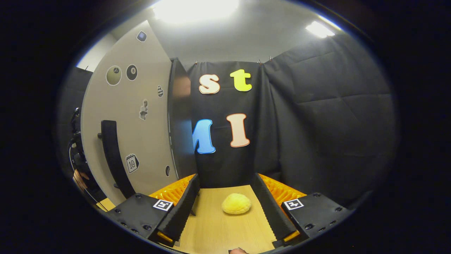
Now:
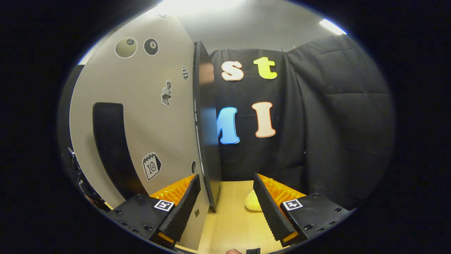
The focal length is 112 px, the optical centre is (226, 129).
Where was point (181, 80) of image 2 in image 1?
[157, 98]
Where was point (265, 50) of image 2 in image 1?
[243, 62]
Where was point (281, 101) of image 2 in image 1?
[255, 112]
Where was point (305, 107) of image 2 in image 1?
[277, 116]
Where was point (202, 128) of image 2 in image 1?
[176, 139]
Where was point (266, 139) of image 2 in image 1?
[241, 148]
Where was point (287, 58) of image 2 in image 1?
[263, 69]
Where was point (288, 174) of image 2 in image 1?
hidden
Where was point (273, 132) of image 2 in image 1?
[247, 141]
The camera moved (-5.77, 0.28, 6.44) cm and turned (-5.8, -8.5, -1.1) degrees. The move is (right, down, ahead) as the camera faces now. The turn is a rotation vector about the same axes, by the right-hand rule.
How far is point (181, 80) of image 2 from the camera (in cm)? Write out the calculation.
Match in image 1: (157, 98)
Lens distortion: too large to triangulate
Depth by eye ~ 25.6 cm
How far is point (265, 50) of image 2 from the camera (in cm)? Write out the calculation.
Match in image 1: (243, 62)
Lens distortion: too large to triangulate
Depth by eye ~ 83.4 cm
